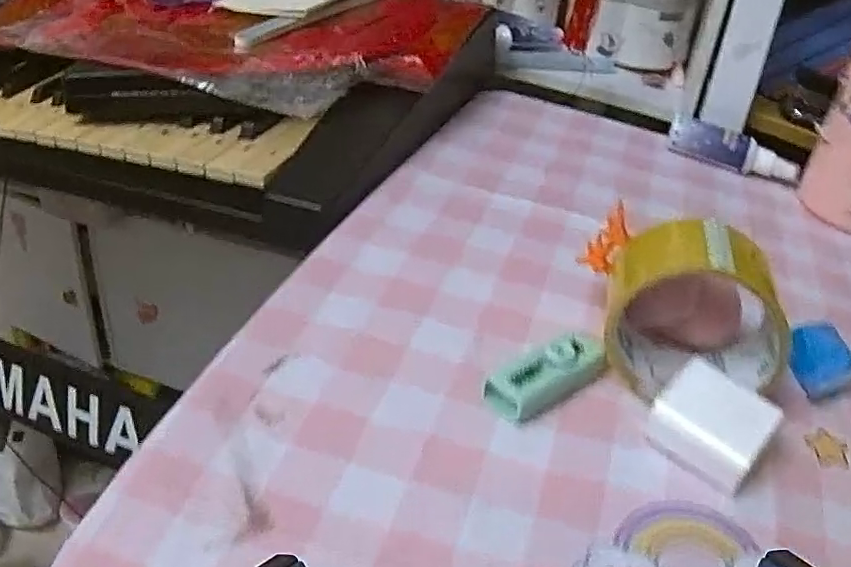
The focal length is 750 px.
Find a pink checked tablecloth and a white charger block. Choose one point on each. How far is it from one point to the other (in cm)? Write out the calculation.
Pink checked tablecloth: at (372, 492), depth ~ 29.1 cm
White charger block: at (713, 437), depth ~ 31.8 cm
Offset in the image plane ~ 14.3 cm
Depth offset = 31.8 - 29.1 = 2.7 cm
Straight-line distance = sqrt(offset in the image plane**2 + depth offset**2) = sqrt(14.3**2 + 2.7**2) = 14.6 cm
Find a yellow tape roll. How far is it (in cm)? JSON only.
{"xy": [693, 311], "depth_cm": 37.7}
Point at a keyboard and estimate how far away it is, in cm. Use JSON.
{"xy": [34, 91], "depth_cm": 47.6}
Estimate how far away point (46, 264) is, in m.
0.999
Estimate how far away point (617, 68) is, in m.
0.780
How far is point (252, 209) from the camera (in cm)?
44.4
